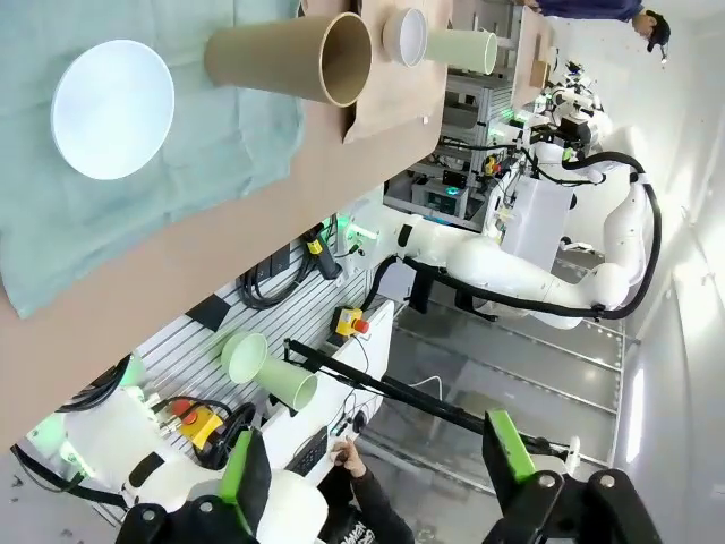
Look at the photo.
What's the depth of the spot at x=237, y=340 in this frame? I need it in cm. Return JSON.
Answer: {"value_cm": 83.6}
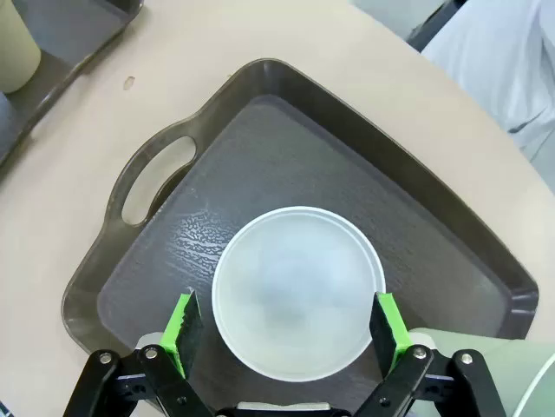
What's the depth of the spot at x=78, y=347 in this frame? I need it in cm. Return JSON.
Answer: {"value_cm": 21.5}
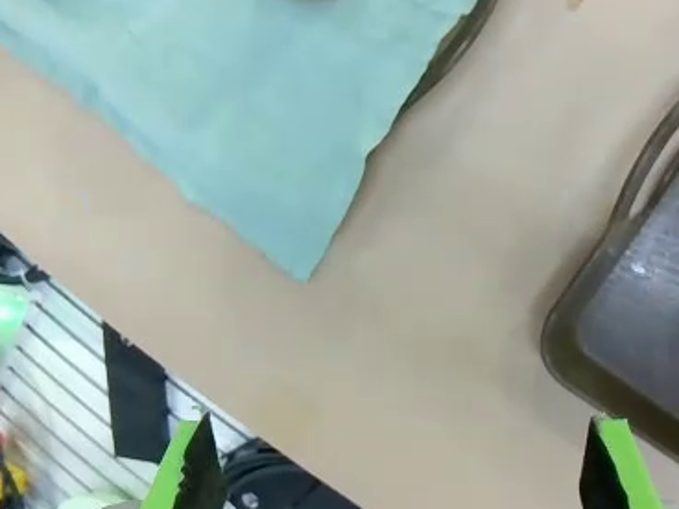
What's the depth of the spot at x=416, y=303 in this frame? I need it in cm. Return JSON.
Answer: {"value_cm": 41.3}
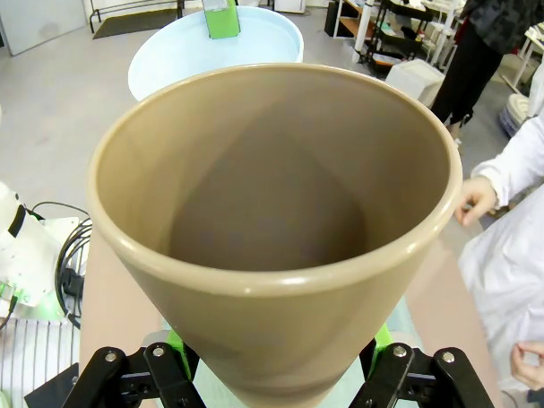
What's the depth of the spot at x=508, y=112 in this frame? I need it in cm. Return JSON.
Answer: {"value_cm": 212.3}
